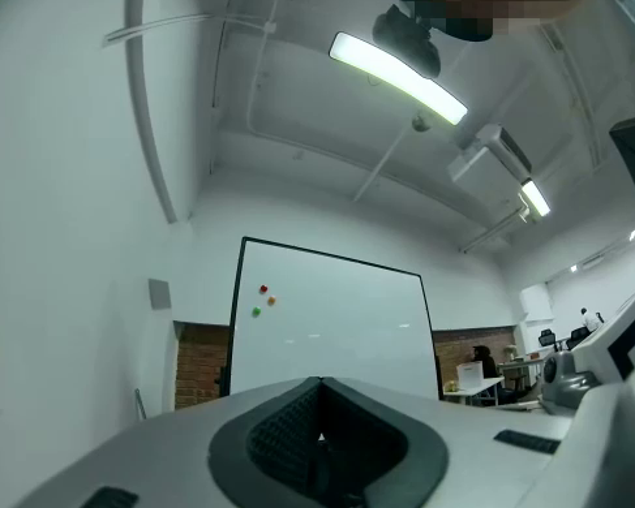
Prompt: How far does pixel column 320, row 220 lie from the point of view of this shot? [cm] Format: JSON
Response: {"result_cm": 207.7}

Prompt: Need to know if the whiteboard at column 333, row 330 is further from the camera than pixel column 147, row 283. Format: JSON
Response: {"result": false}

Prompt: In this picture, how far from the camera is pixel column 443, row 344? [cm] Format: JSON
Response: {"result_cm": 205.8}

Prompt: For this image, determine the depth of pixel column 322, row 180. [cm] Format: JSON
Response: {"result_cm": 225.5}

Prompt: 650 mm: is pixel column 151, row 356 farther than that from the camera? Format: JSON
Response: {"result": true}

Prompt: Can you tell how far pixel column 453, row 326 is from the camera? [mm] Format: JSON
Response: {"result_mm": 2115}

